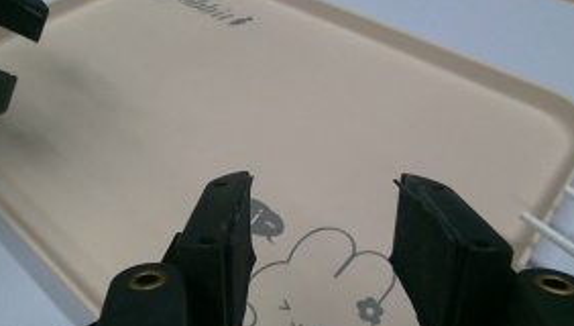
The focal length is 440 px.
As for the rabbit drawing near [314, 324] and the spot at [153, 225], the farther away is the spot at [153, 225].
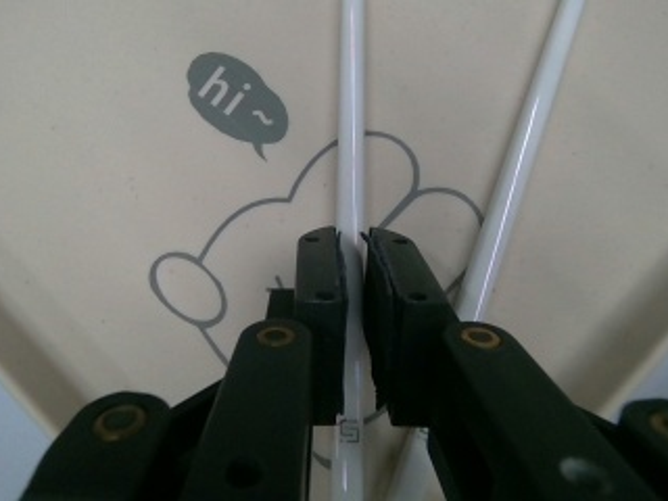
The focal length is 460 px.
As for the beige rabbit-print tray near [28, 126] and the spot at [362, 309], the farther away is the beige rabbit-print tray near [28, 126].
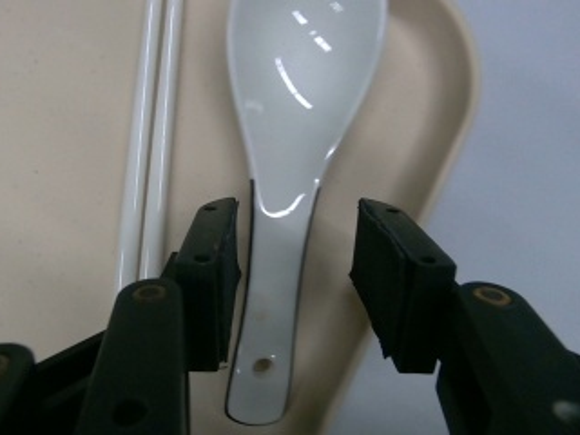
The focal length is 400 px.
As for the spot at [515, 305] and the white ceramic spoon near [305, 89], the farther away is the white ceramic spoon near [305, 89].
